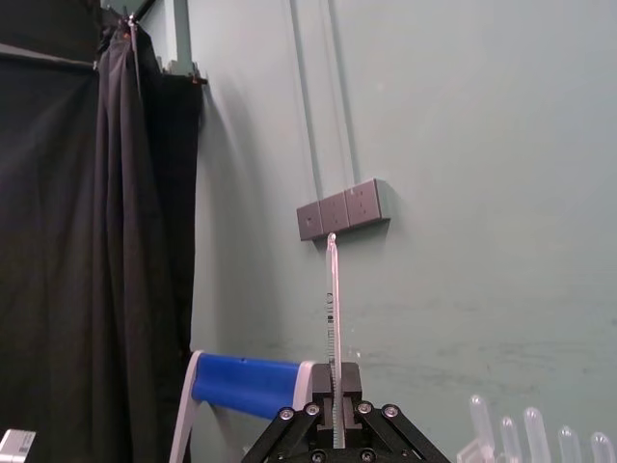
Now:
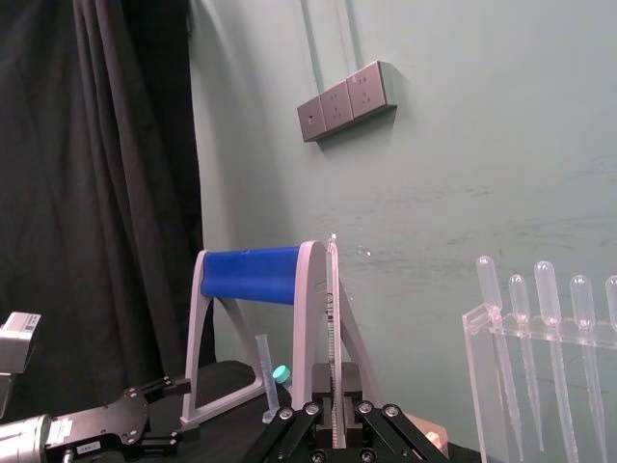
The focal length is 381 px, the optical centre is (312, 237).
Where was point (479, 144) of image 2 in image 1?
[466, 262]
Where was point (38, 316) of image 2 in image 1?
[32, 435]
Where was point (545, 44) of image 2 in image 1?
[521, 184]
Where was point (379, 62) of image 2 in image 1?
[375, 179]
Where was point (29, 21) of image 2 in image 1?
[56, 113]
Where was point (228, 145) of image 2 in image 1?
[226, 232]
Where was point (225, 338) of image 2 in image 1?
[201, 429]
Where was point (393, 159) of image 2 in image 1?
[386, 266]
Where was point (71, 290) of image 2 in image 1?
[47, 373]
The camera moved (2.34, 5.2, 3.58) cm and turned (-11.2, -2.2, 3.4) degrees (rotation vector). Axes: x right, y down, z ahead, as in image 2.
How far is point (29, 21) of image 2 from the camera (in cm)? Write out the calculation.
Match in image 1: (56, 113)
Lens distortion: small
Without the rotation = (56, 113) rotated by (11.2, 2.2, -3.4) degrees = (47, 45)
Disparity in y = 45 − 21 = 24 px
Pixels from centre = 45 − 237 = -192 px
Depth = (focal length × move down − pixels from centre × move ahead) ÷ disparity = (381 × 5.2 − (-192) × 3.58) ÷ 24 = (1981.2 − (-687.36)) ÷ 24 = 2668.56 ÷ 24 = 111.2 cm
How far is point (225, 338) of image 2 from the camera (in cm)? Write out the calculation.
Match in image 1: (201, 429)
Lens distortion: small
Without the rotation = (201, 429) rotated by (11.2, 2.2, -3.4) degrees = (233, 347)
Disparity in y = 347 − 338 = 9 px, too small to triangulate
Depth by eye ≈ 144.7 cm
